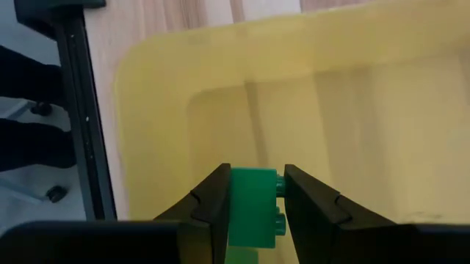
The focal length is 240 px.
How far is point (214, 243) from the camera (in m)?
0.065
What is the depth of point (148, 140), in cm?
15.4
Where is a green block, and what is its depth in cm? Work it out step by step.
Location: (252, 226)
Endpoints: (251, 246), (254, 168)
Size in the image = sqrt((254 - 251)^2 + (246 - 168)^2) = 78 px
Actual size ≈ 3.1 cm
Distance from the camera = focal length * actual size / size in the image = 240 * 3.1 / 78 = 9.5 cm
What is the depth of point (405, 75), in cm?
14.8
